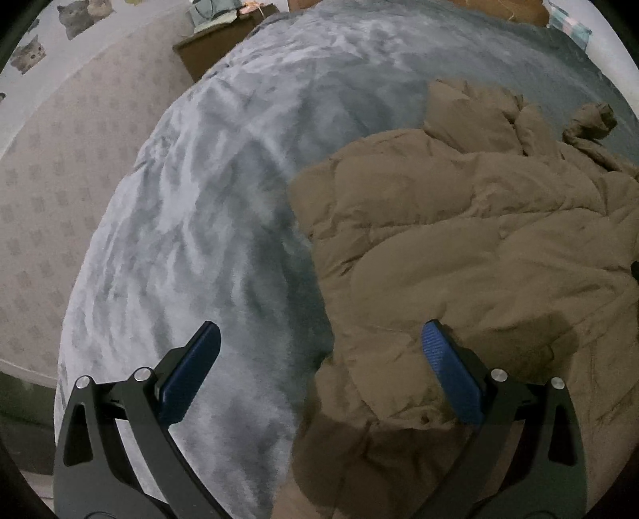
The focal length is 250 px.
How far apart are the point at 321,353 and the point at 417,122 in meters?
0.265

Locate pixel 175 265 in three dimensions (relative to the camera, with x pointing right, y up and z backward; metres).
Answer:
(-0.130, -0.006, -0.201)

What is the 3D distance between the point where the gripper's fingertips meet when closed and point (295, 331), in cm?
4.7

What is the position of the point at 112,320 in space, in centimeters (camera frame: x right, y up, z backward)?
(-22.1, -6.7, -19.2)

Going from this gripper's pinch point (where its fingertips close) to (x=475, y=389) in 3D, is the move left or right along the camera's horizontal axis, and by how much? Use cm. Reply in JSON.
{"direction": "right", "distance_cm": 5.3}

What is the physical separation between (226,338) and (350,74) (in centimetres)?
37.7

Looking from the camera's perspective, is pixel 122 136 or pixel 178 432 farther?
pixel 122 136

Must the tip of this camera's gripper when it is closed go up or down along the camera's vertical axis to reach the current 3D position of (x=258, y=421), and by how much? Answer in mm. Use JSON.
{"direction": "down", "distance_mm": 76}

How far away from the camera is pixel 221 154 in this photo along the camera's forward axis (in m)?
0.251

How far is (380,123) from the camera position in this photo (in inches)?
9.67

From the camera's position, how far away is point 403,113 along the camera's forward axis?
0.816 ft

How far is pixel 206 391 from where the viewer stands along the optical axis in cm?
14.9

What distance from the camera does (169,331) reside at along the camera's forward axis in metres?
0.175

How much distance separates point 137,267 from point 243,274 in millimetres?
135

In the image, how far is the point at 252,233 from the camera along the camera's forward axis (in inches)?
8.10

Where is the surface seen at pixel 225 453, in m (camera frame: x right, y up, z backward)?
(-0.065, -0.140, -0.126)

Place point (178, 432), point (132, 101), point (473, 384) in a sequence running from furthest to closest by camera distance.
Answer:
point (132, 101) > point (178, 432) > point (473, 384)

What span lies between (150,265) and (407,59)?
51.6 centimetres

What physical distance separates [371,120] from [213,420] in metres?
0.326

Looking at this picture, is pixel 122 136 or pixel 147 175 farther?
pixel 122 136

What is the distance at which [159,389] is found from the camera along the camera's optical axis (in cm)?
6.2

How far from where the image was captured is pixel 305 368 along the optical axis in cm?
16.0

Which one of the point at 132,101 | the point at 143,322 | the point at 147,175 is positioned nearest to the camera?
the point at 143,322

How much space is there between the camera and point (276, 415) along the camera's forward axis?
0.139m

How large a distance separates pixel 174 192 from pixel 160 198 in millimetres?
25

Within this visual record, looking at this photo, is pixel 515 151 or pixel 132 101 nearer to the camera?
pixel 515 151

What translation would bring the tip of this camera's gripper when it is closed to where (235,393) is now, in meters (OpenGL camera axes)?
(-0.057, -0.059, -0.017)
